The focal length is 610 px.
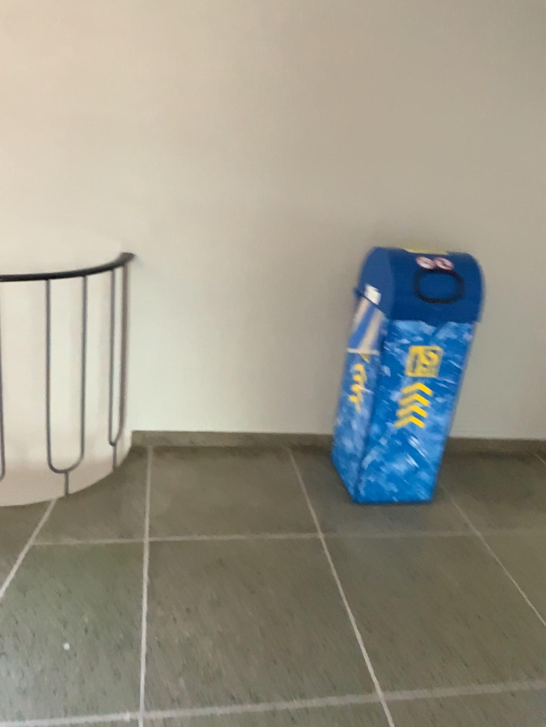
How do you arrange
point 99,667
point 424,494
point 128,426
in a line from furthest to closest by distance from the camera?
point 128,426, point 424,494, point 99,667

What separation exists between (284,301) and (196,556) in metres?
1.17

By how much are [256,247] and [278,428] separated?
0.90 meters

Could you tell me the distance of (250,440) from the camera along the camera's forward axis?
2.98 m

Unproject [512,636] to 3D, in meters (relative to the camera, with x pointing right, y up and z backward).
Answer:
(0.79, -0.93, -2.02)

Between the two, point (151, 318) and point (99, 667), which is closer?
point (99, 667)

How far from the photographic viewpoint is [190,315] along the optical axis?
2723 mm

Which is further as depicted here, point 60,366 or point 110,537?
point 60,366

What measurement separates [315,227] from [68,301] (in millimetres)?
1115

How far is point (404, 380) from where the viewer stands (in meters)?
2.45

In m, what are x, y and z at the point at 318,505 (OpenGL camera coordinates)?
(0.20, -0.64, -2.60)

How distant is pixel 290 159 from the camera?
2.53 meters

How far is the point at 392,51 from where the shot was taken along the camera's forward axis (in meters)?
2.47

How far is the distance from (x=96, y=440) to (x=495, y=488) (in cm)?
190

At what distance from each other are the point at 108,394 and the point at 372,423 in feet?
3.94

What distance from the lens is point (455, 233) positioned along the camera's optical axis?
9.10ft

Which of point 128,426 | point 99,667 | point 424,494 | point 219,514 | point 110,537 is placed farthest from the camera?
point 128,426

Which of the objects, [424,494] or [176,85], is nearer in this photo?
[176,85]

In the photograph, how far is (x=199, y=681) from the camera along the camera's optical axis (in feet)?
5.68

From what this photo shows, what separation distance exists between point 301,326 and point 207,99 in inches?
41.2

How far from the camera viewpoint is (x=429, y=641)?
195 cm

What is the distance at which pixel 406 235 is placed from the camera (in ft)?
9.02

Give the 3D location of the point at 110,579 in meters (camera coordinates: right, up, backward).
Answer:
(-0.55, -0.76, -2.07)
